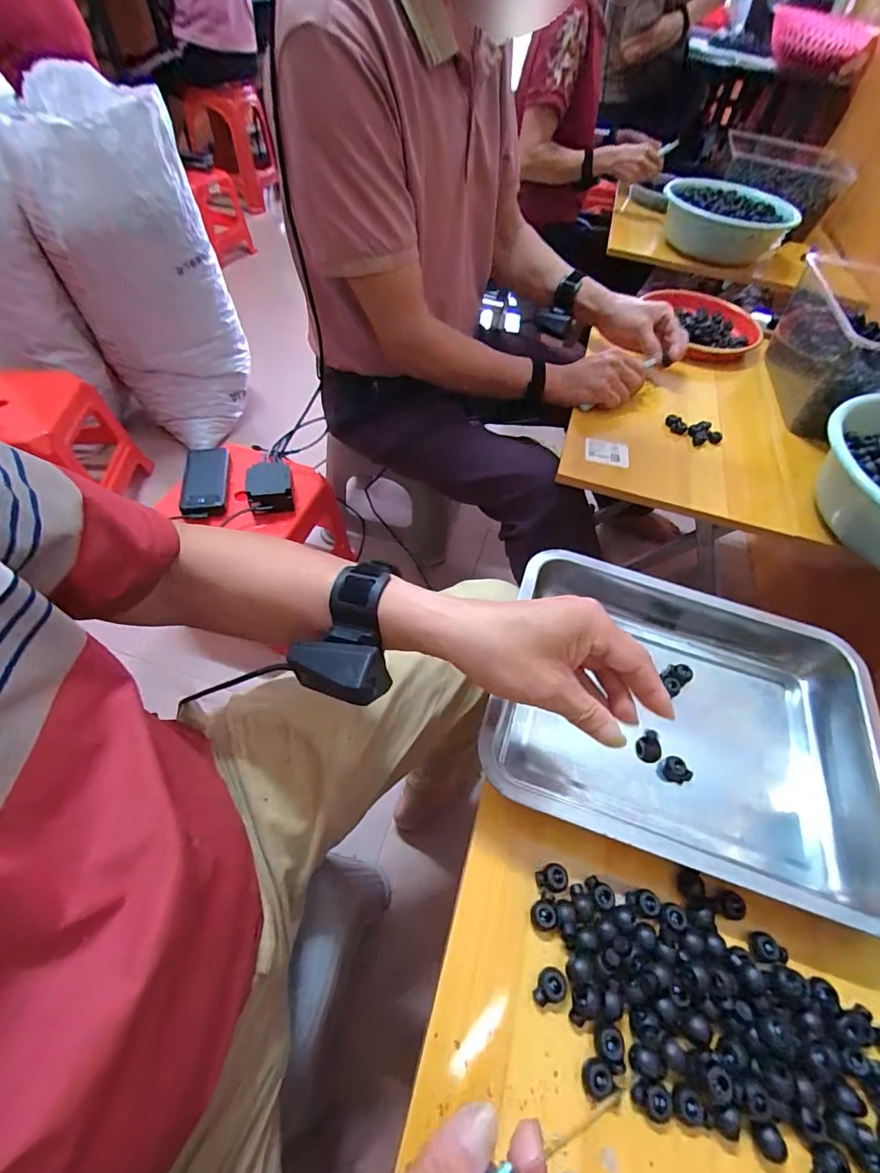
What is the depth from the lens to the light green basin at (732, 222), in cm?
118.0
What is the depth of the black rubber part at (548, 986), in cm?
30.1
